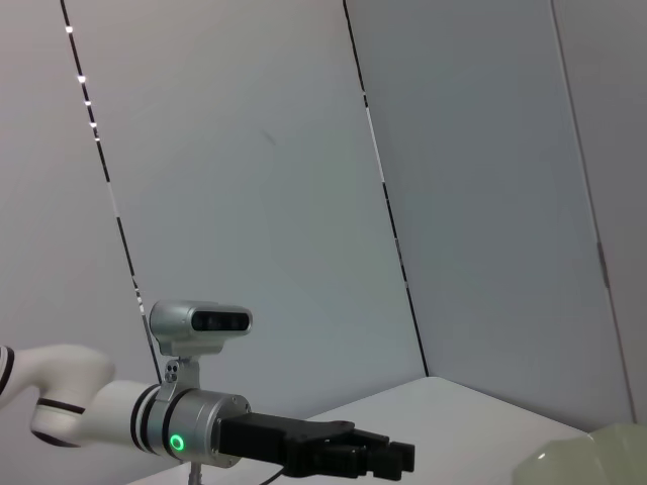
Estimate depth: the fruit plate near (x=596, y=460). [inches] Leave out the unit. 21.0
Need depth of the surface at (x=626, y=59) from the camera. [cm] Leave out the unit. 54.3
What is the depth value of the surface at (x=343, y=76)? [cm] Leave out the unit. 96.2
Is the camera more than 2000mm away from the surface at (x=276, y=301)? no
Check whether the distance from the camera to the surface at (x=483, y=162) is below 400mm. no
